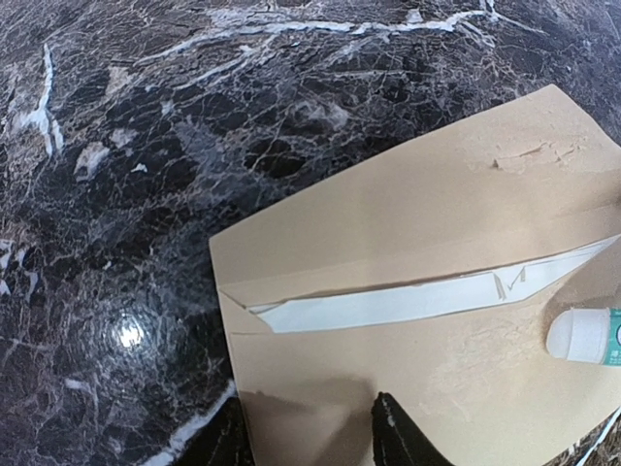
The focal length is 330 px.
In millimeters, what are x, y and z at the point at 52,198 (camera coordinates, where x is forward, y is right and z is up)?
(101, -95, 13)

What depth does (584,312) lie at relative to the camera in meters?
0.100

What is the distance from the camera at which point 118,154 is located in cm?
10.7

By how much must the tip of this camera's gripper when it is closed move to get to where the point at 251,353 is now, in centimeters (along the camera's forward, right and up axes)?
(0.6, -1.8, 1.7)

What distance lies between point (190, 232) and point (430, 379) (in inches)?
3.67

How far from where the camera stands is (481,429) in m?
0.096

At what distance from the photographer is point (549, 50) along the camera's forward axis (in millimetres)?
141

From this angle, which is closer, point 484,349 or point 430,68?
point 484,349

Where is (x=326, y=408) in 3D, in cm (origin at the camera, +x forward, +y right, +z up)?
(9.6, 0.8, -5.5)

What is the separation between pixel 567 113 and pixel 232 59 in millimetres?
169

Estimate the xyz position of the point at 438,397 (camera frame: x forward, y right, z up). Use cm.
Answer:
(9.8, 4.6, -5.6)

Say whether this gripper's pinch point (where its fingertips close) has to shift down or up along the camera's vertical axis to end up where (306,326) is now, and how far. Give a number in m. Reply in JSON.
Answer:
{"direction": "up", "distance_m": 0.025}

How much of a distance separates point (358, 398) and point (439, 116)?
0.359 feet

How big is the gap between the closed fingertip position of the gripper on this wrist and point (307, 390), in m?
0.007

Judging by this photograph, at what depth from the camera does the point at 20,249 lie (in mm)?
97

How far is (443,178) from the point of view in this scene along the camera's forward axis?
113 mm

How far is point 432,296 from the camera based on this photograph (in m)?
0.104

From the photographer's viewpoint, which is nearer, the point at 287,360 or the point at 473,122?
the point at 287,360

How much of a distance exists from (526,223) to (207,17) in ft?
0.520

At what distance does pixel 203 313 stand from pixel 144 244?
0.030 metres

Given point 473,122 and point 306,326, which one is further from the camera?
point 473,122

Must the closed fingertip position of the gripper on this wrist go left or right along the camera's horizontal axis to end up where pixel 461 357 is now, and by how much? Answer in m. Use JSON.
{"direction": "right", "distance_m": 0.052}

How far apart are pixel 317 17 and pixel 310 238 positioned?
0.322 ft

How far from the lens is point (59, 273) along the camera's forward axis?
97 mm

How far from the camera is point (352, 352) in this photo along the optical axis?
9.9cm
